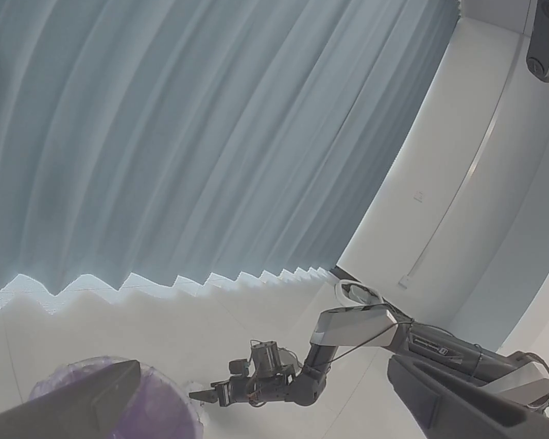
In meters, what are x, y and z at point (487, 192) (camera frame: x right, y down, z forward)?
(1.632, -0.222, 1.731)

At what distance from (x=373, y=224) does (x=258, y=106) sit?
1.566m

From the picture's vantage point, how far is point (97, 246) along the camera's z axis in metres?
0.701

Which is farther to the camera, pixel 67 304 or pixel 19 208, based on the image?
pixel 67 304

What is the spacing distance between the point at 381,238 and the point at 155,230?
5.938 feet

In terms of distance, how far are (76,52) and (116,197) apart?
1.331ft

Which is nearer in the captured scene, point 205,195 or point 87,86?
point 87,86

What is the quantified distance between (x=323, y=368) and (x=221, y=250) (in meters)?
0.789

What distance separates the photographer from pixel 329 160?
1465 mm

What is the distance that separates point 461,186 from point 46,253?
2448 millimetres

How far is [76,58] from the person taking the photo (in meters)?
0.454

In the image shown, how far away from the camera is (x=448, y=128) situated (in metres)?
1.870

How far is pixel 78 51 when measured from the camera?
449mm

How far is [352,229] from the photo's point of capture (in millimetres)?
2116

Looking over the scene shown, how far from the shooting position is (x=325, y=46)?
3.306 ft

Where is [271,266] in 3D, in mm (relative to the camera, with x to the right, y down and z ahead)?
(-15, 274, 1531)

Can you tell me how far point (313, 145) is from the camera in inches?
51.47

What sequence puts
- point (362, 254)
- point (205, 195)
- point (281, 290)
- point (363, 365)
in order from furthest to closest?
point (362, 254)
point (281, 290)
point (363, 365)
point (205, 195)

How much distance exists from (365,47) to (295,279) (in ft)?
4.727

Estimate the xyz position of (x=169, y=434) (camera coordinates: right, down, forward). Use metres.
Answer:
(-0.161, 0.337, 0.324)

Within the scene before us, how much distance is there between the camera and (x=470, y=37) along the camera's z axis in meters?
1.725

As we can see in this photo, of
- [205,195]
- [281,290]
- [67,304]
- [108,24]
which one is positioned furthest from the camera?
[281,290]
